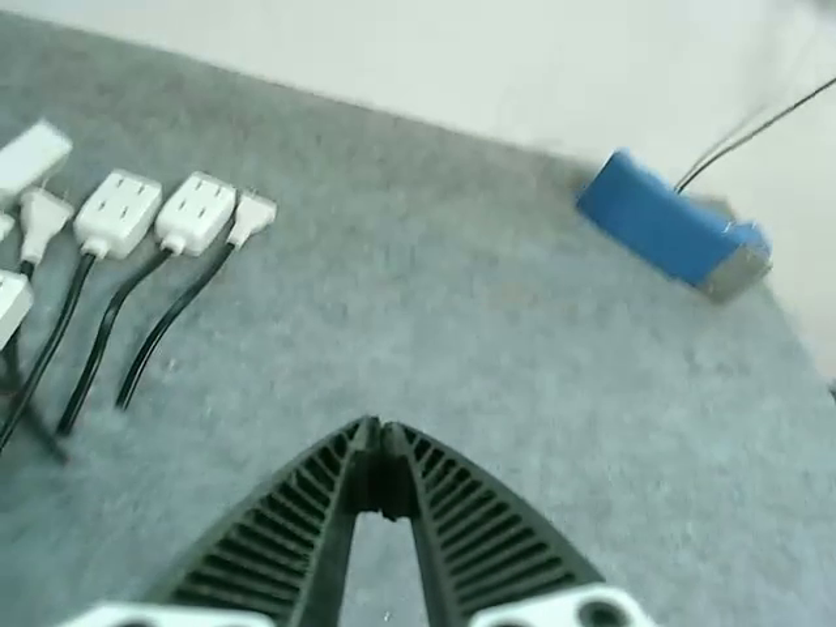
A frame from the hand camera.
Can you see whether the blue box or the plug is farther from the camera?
The more distant is the blue box.
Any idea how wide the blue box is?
About 6.0 centimeters.
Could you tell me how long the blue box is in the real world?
Estimated 15.6 centimeters.
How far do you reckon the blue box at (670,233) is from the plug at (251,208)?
About 32.7 centimeters.
